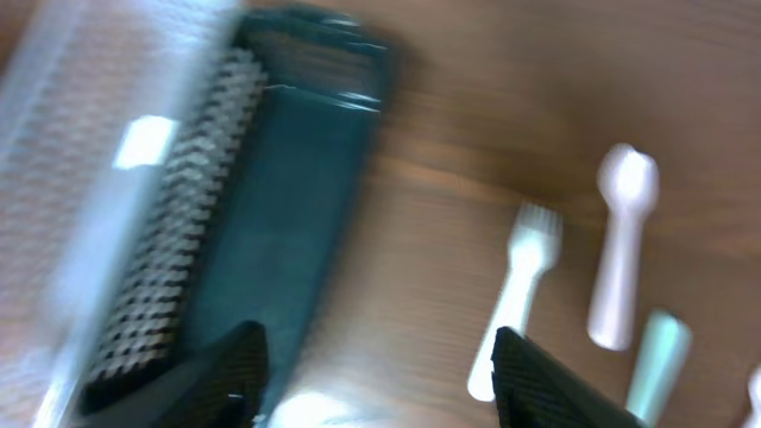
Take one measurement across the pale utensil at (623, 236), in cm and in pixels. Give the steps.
True size ≈ 16.9 cm
Edge pixels: (616, 350), (630, 146)
Size in pixels = √((630 - 616)² + (350 - 146)²) = 204 px
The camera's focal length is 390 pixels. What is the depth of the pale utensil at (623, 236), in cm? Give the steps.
Distance = focal length × true size / size in pixels = 390 × 16.9 / 204 = 32.3 cm
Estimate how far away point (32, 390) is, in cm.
31.6
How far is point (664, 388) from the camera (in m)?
0.292
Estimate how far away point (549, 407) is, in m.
0.065
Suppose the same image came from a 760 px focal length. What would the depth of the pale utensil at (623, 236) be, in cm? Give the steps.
Distance = focal length × true size / size in pixels = 760 × 16.9 / 204 = 63.0 cm
